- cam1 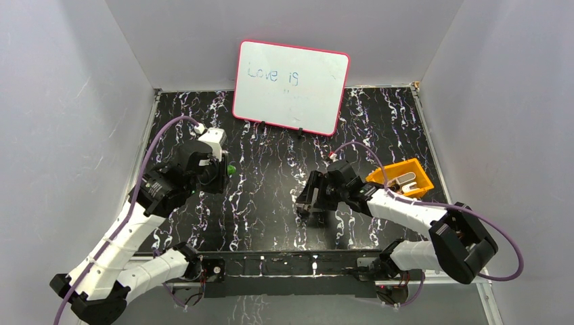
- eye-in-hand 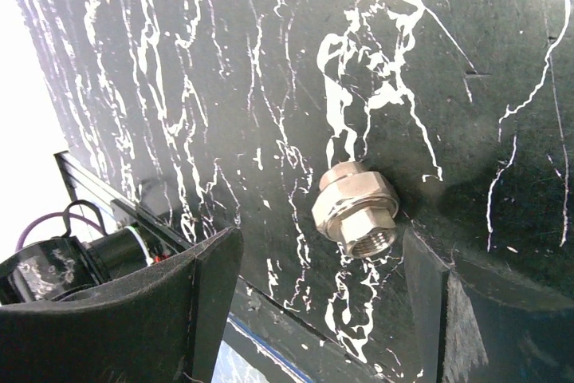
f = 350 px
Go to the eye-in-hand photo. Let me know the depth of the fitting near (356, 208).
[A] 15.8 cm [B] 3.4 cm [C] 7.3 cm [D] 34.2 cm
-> A
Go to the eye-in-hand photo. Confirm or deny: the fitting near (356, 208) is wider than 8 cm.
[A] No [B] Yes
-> A
